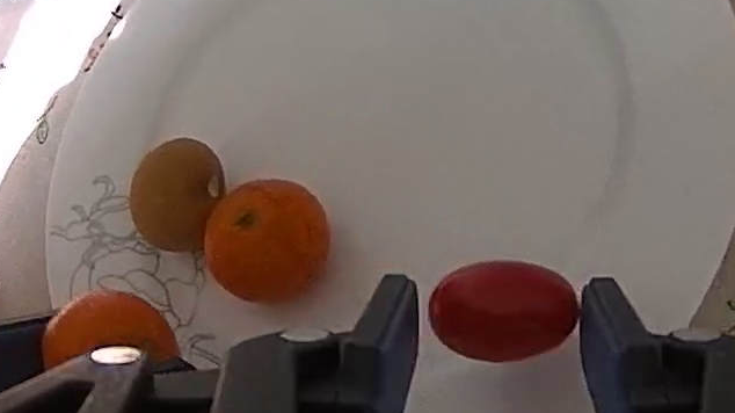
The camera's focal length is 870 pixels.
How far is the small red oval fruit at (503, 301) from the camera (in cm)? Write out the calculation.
True size: about 1.8 cm
Endpoints: (503, 260), (503, 361)
Size in the image = 361 - 260 = 101 px
Depth = focal length * true size / size in the image = 870 * 1.8 / 101 = 15.5 cm
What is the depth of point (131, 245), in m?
0.23
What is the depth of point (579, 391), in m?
0.17
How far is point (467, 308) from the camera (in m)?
0.14
